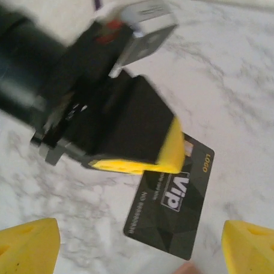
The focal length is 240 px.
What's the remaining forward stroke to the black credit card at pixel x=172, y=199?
~62 mm
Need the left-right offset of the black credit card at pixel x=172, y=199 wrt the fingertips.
22 mm to the right
